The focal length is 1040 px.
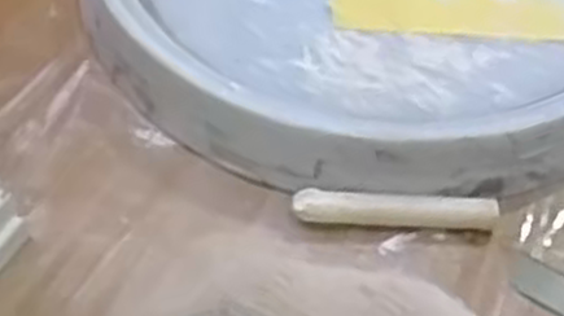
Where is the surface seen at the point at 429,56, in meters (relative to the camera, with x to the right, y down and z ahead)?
(0.066, -0.045, 0.458)

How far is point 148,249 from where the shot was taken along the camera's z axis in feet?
1.373

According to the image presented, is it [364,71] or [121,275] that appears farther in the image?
[364,71]

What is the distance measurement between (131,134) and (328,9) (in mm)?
105

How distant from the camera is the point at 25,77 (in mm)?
474

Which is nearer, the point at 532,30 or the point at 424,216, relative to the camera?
the point at 424,216

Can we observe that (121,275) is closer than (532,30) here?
Yes

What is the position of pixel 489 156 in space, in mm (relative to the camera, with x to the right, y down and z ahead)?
(84, -1, 414)

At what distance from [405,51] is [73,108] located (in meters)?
0.148

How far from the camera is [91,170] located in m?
0.442

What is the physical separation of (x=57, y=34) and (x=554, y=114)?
233 millimetres

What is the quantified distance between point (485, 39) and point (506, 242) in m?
0.101

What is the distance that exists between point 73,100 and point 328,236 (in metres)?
0.131

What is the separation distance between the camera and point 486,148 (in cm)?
41.2

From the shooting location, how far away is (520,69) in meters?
0.453

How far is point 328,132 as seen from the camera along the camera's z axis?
41.2 cm

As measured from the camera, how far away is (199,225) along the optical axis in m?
0.427

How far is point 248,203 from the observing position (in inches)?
17.09

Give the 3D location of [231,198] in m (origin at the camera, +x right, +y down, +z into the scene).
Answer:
(-0.021, 0.017, 0.435)

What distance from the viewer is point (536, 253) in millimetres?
414

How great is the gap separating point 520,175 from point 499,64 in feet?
0.189
